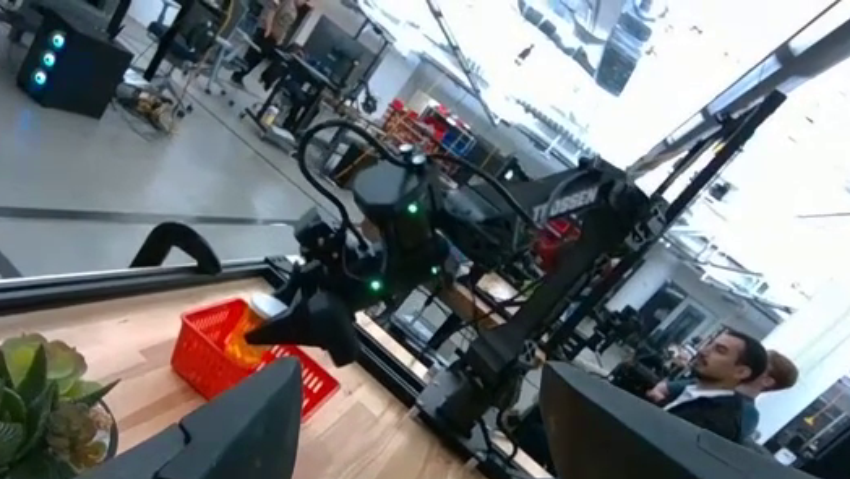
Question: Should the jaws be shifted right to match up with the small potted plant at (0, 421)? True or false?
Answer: False.

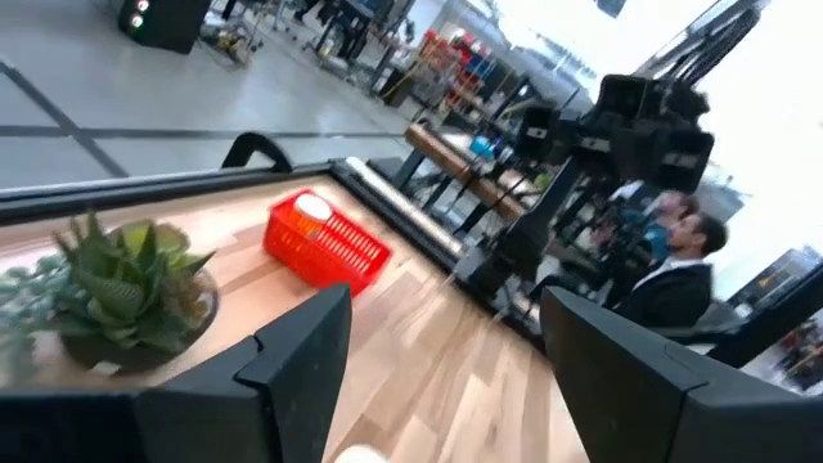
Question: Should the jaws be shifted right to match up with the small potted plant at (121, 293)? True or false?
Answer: False.

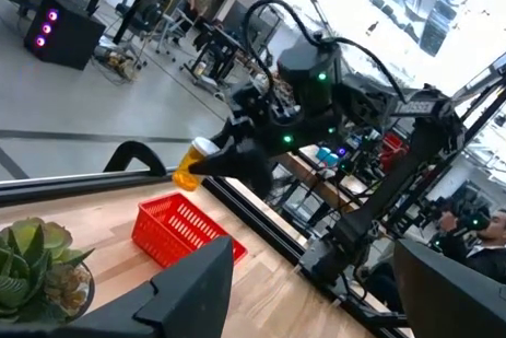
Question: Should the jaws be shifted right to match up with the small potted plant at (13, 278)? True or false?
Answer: False.

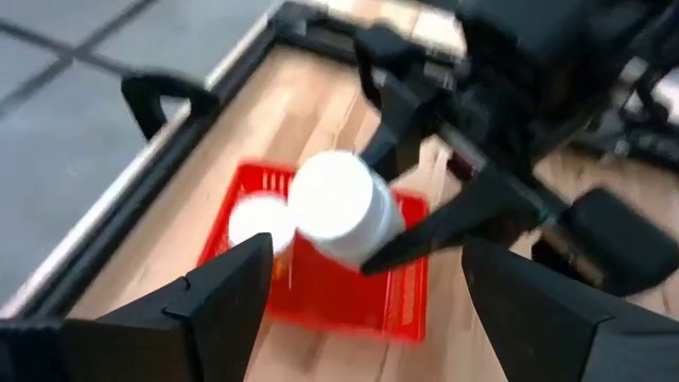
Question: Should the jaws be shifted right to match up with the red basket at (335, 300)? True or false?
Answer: False.

